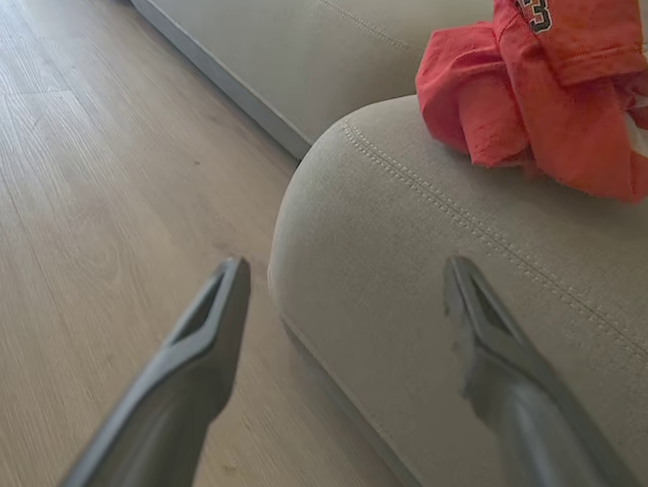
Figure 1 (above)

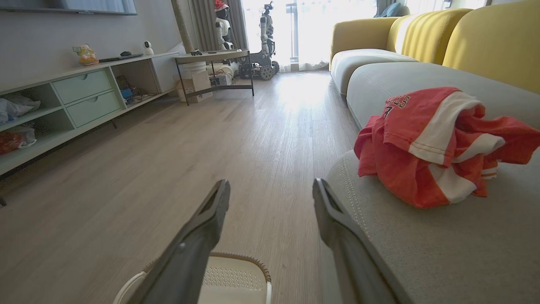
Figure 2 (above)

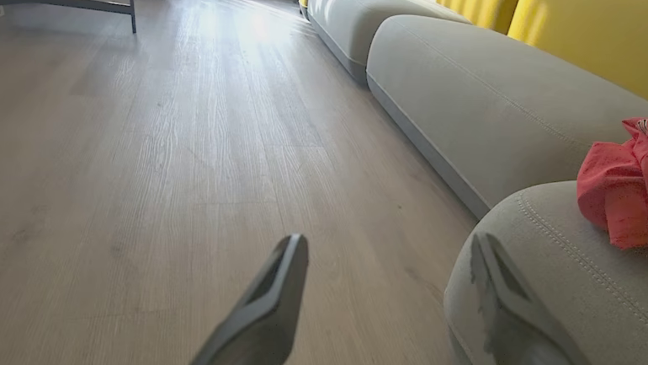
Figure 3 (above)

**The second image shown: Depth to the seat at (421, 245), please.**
9.7 inches

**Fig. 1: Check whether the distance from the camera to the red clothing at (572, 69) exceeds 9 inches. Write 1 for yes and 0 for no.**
1

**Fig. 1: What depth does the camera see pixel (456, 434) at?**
15.1 inches

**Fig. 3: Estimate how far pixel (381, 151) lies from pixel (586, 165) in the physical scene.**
37.4 inches

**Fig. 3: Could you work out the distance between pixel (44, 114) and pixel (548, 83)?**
55.1 inches

